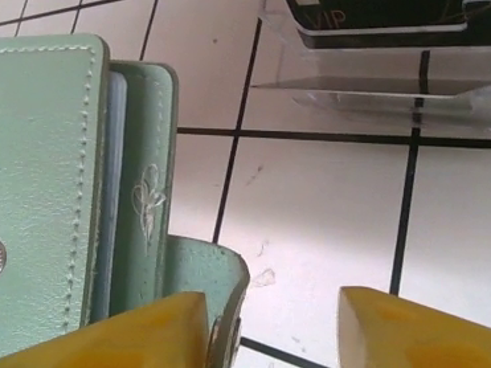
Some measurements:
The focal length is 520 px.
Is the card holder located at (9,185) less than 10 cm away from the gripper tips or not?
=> yep
